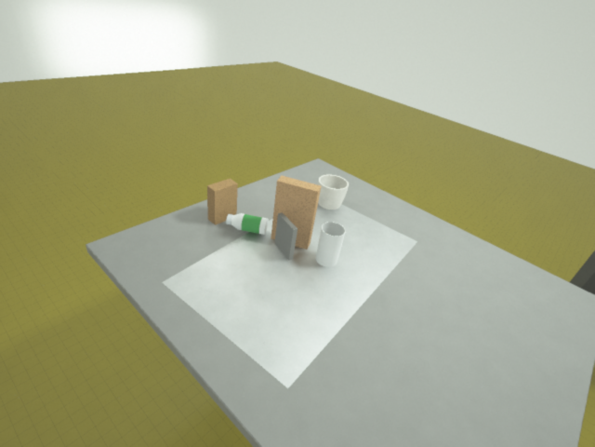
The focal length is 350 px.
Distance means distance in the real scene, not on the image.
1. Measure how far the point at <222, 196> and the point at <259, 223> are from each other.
13.1 centimeters
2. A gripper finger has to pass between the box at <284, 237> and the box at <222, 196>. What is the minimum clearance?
17.0 centimeters
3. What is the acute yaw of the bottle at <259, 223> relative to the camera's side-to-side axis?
8°
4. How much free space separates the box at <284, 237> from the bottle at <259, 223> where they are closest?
3.9 centimeters
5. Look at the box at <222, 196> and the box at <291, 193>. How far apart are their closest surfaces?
13.8 centimeters
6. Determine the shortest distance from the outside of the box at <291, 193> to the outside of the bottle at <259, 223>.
2.0 centimeters
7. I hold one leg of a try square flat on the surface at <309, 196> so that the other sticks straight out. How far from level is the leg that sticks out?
0°
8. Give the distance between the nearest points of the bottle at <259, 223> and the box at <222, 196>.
1.4 centimeters
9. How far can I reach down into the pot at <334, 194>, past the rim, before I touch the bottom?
8.3 centimeters
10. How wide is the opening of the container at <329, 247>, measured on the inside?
6.1 centimeters
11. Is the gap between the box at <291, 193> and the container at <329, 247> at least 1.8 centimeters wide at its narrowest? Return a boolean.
true
